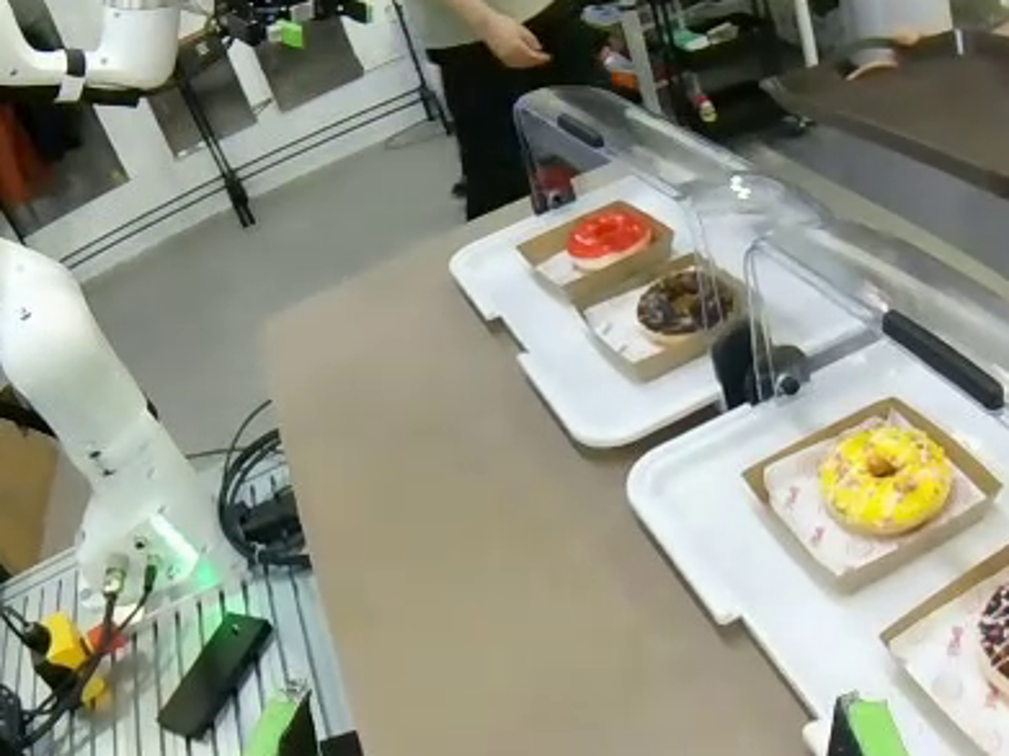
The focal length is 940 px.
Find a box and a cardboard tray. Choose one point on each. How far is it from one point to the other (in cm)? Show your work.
Box: at (842, 556), depth ≈ 62.6 cm
Cardboard tray: at (584, 287), depth ≈ 95.6 cm
Offset across the image ≈ 29.3 cm
Depth offset = 95.6 - 62.6 = 33.0 cm
Straight-line distance = √(offset across the image² + depth offset²) = √(29.3² + 33.0²) = 44.1 cm
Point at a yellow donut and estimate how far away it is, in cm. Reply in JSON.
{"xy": [886, 478], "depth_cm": 62.3}
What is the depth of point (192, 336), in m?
3.162
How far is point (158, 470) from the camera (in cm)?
100.1
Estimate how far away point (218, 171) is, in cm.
394.7
